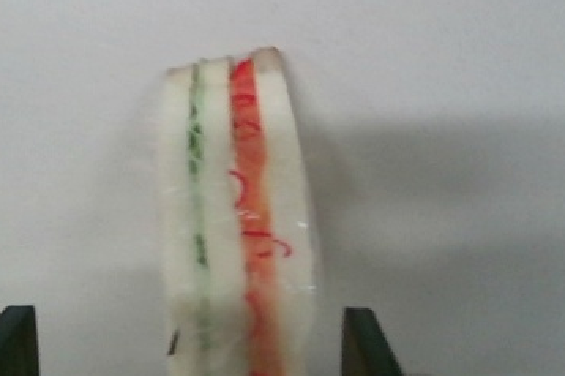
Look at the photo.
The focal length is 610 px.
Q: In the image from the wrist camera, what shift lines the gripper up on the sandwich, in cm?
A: right 1.1 centimeters, up 0.3 centimeters
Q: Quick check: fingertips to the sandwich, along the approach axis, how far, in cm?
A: 2.3 centimeters
